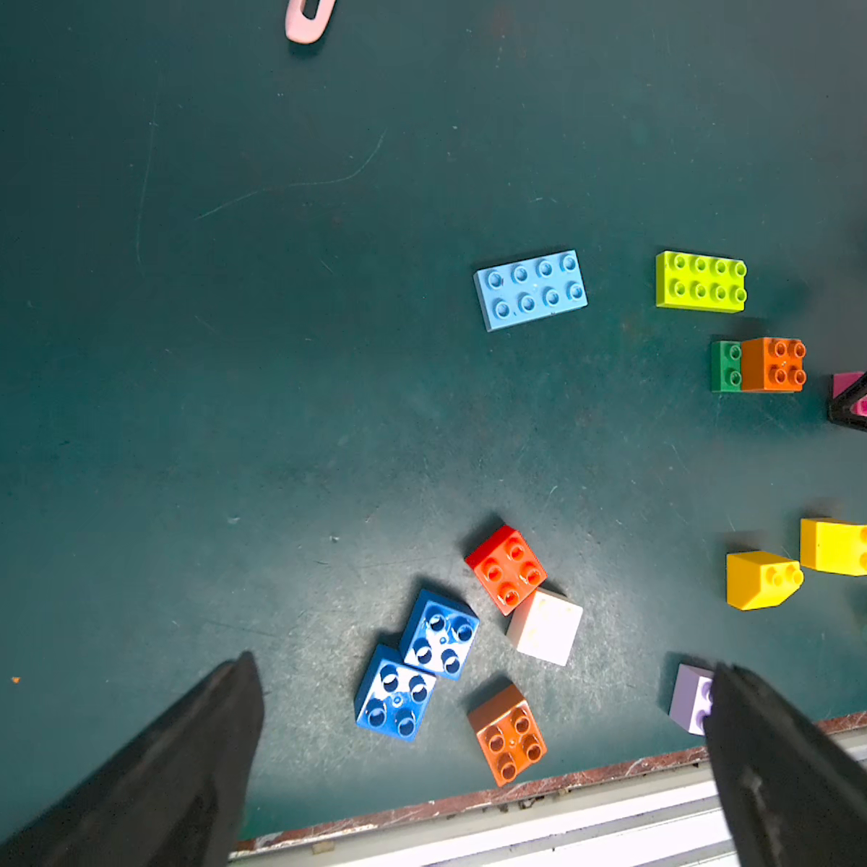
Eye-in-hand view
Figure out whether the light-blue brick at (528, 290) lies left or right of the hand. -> right
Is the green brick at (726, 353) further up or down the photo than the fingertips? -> up
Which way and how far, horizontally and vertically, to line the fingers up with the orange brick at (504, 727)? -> right: 1.1 centimeters and down: 17.1 centimeters
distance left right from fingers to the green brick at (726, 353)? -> right: 15.6 centimeters
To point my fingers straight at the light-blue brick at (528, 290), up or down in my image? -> up
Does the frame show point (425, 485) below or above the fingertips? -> above
